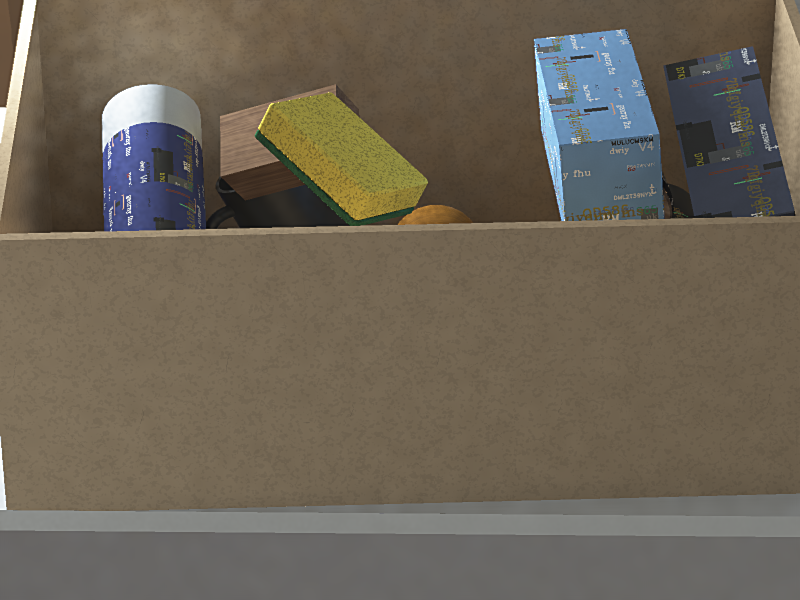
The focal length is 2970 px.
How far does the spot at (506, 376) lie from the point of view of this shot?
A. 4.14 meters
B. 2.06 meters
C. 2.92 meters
B. 2.06 meters
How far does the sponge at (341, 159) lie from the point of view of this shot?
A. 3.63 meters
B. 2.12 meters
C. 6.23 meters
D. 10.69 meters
B. 2.12 meters
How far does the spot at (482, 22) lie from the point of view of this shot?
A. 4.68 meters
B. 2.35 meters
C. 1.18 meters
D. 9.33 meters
B. 2.35 meters
